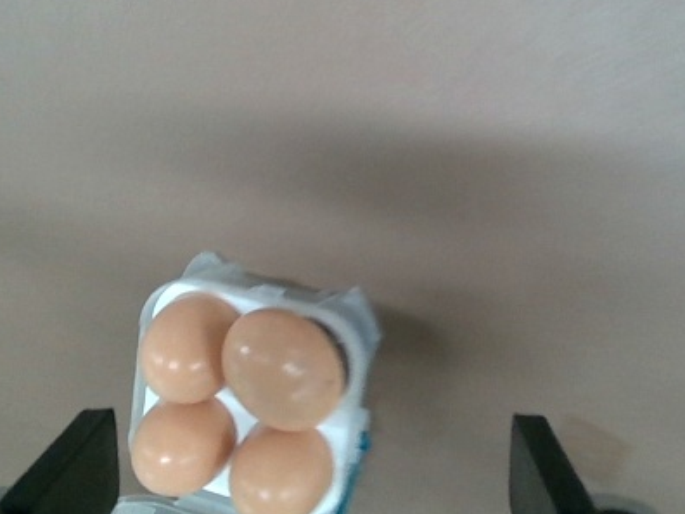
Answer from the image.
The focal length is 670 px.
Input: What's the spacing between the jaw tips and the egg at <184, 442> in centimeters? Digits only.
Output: 12.3
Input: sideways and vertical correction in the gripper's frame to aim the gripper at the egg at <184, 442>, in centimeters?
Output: 5.9 left / 5.3 down
